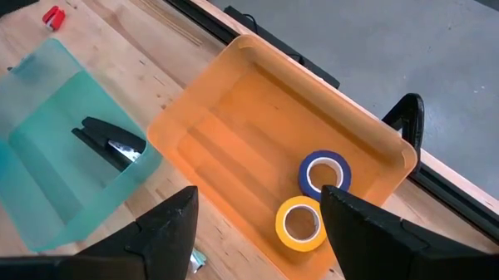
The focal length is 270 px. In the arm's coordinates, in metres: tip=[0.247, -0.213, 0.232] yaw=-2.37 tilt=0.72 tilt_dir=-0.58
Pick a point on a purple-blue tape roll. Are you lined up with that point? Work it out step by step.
Purple-blue tape roll: pixel (324, 173)
Going straight down, the gripper lands at: (281, 228)
Gap right in the image ≈ 0.056 m
Gap up in the image ≈ 0.068 m
Image right, in the arm's axes = (cos(yaw), sin(yaw)) = (cos(-2.37), sin(-2.37)) = (-0.717, -0.697)
Image up, in the arm's axes = (-sin(yaw), cos(yaw)) = (0.697, -0.717)
Move = gap right × image right + gap up × image up = 0.056 × (-0.717, -0.697) + 0.068 × (0.697, -0.717) = (0.007, -0.088) m
Goal = tip + move = (0.247, -0.213) + (0.007, -0.088) = (0.254, -0.301) m
Length of the move = √(0.007² + (-0.088)²) = 0.088 m
Lined up (within 0.02 m)? 0.088 ≥ 0.02, so no
